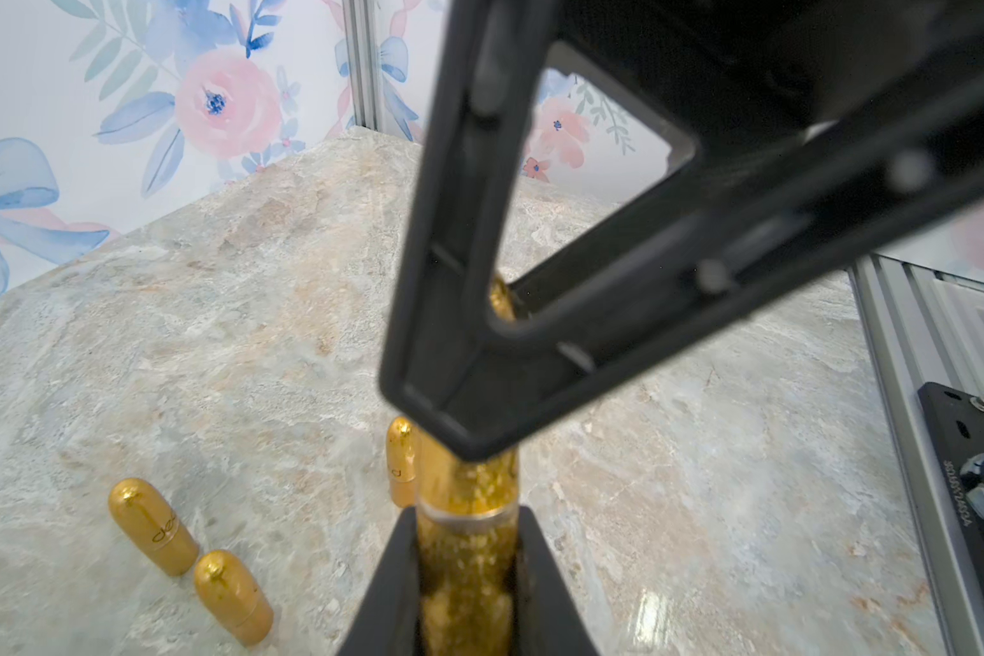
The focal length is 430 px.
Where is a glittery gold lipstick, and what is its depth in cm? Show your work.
Pixel: (464, 580)
Edges: (418, 543), (517, 540)
Size in the image = √((517 − 418)² + (543 − 540)²) = 99 px
Physical size ≈ 1.7 cm
Distance = focal length × physical size / size in the image = 430 × 1.7 / 99 = 7.4 cm
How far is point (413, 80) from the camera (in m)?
0.675
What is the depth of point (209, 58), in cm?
50.3
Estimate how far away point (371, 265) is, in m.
0.443
